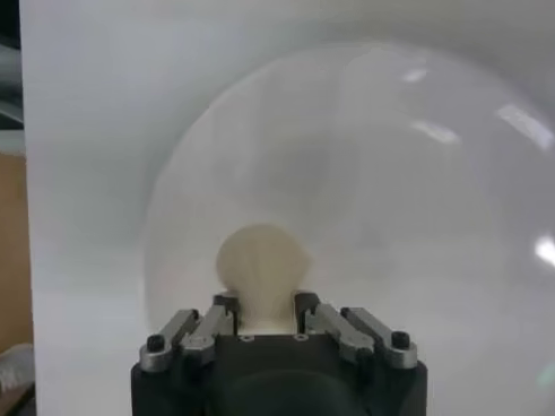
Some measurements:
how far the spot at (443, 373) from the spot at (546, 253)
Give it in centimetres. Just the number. 11.4
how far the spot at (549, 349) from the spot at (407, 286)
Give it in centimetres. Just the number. 11.4
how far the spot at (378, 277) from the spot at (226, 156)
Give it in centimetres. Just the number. 14.3
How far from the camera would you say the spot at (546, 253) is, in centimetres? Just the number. 27.8
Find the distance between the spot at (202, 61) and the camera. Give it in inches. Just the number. 10.7
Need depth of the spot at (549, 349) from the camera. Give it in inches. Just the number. 11.3
